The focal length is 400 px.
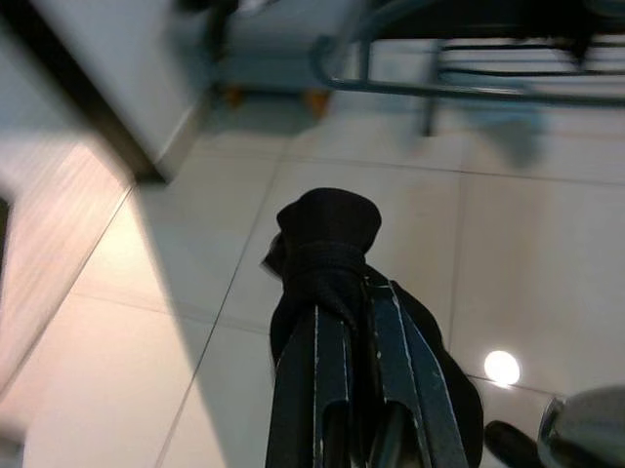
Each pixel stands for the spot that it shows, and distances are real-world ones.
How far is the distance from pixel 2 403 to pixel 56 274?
0.32 metres

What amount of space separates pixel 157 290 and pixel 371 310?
1.02 metres

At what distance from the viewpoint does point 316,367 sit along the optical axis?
7.2 centimetres

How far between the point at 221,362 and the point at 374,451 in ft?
2.88

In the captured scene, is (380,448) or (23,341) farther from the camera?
(23,341)

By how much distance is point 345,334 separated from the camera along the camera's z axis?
0.08m

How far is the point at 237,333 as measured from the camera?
90.2 centimetres

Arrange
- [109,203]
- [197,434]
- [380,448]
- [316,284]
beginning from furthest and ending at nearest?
[109,203] → [197,434] → [316,284] → [380,448]

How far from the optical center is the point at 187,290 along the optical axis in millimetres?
984

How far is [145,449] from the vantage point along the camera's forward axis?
815 mm

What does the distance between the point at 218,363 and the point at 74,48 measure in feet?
2.50

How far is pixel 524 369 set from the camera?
0.78 m

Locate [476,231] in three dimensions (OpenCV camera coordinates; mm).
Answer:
(368, -5, 913)

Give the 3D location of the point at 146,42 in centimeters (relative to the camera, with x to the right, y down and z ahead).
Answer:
(-42.2, -47.7, 97.9)

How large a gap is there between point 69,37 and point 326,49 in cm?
57.5

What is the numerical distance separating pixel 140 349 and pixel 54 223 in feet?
1.45

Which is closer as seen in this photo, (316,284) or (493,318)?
(316,284)

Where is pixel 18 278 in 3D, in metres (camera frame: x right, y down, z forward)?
(-0.747, 0.112, 0.984)

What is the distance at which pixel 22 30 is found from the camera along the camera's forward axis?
0.83 meters

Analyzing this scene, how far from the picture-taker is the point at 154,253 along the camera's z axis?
1.06m

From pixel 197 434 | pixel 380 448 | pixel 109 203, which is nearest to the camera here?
pixel 380 448

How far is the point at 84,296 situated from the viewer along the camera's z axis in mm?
1044
